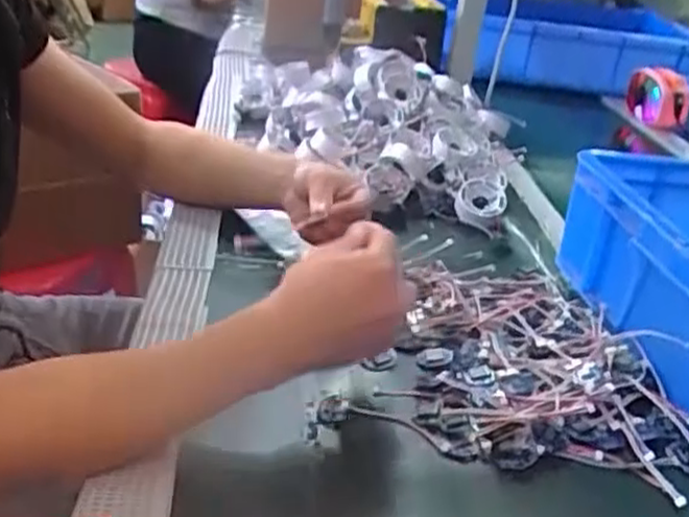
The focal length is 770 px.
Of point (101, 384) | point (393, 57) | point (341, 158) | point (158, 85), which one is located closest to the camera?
point (101, 384)

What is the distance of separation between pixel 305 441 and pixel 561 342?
23.0 centimetres

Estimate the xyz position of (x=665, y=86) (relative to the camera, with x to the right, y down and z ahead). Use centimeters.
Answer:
(53.9, -28.9, 129.0)

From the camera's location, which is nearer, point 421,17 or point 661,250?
point 661,250

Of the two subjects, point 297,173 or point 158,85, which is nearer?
point 297,173

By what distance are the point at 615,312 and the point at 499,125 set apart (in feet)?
1.660

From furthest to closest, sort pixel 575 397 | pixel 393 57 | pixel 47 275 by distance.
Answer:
pixel 47 275
pixel 393 57
pixel 575 397

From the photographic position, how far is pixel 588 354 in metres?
0.609

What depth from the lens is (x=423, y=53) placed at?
134.8 centimetres

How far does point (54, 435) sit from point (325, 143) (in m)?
0.517

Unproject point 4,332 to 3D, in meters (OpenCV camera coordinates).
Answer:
(-0.330, 0.072, 0.741)

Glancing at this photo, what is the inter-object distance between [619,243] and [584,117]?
0.787 m

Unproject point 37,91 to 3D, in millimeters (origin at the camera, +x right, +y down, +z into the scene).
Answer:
(-330, -179, 819)

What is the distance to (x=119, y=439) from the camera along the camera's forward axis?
515 millimetres

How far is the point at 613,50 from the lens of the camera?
1.438 meters

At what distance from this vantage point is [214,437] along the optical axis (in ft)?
1.713

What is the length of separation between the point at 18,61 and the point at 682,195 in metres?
0.672

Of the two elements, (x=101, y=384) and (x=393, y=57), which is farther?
(x=393, y=57)

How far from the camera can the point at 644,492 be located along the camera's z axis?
20.36 inches

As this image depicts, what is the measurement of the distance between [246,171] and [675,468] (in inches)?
19.58

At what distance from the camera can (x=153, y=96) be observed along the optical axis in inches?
87.73

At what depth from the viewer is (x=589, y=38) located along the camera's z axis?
139.8 centimetres

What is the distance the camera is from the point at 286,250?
0.778 meters
